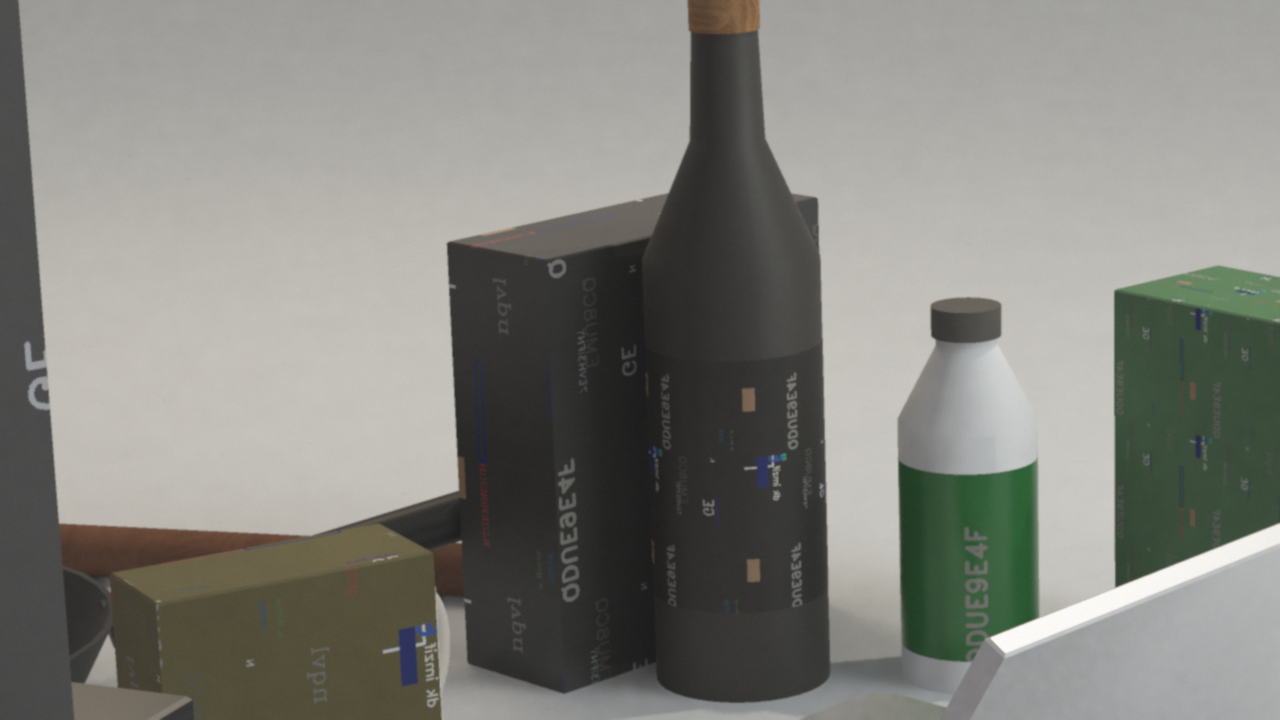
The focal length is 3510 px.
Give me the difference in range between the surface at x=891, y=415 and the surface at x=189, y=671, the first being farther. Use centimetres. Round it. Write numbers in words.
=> Ninety-one centimetres
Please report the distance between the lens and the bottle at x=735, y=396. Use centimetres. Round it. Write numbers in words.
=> One hundred forty-six centimetres
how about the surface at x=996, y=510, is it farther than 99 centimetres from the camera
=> Yes
